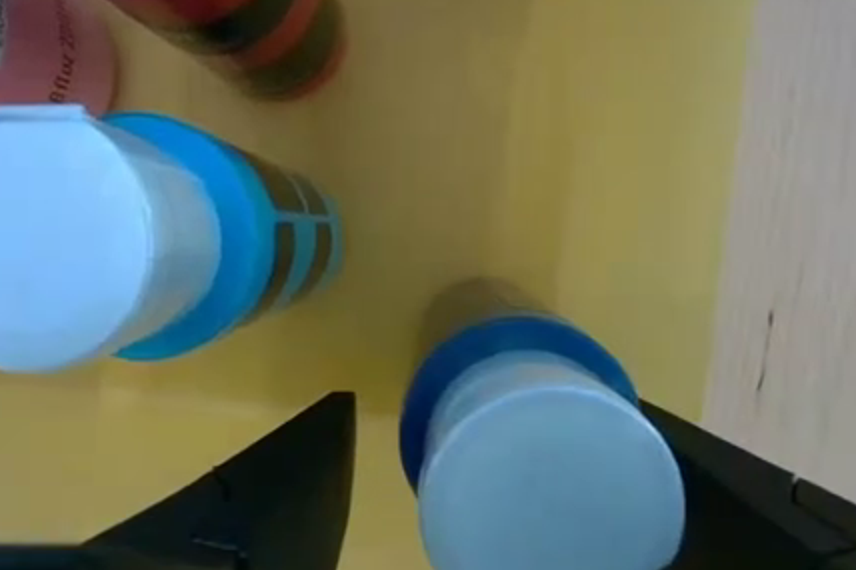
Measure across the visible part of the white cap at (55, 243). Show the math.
True span ≈ 2.6 cm
Endpoints: (17, 107), (89, 359)
Span in the image = √((89 − 17)² + (359 − 107)²) = 262 px
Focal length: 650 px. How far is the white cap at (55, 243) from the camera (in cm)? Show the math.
Depth = focal length × true span / span in the image = 650 × 2.6 / 262 = 6.5 cm
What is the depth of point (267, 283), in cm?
9.7
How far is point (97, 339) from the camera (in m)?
0.06
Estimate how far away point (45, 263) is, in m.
0.06
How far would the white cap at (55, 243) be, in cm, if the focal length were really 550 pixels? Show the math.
Depth = focal length × true span / span in the image = 550 × 2.6 / 262 = 5.5 cm
